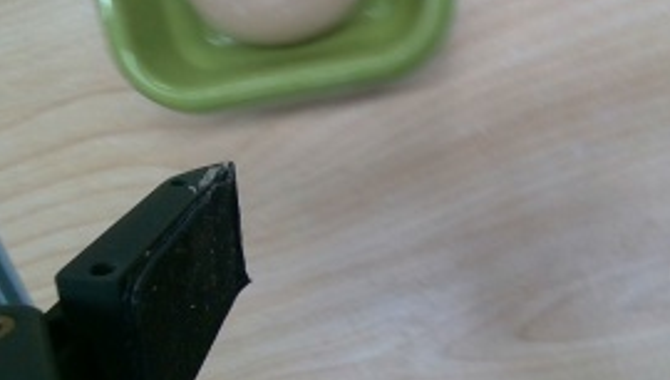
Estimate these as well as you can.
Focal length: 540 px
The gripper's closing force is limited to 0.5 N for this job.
Tell me whether point x=395, y=212 is closer to the camera than point x=177, y=353.
Answer: no
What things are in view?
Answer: A green dish, a pale rounded object, a black gripper finger and a wooden surface
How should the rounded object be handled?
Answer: Grip it gently from both sides and lift it slowly so it doesn't slip.
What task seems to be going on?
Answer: Possibly picking something up or placing it
distance camera the dish seen at x=261, y=73
(Unit: cm) Leave out the unit.
Answer: 14.8
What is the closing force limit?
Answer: 0.5 N
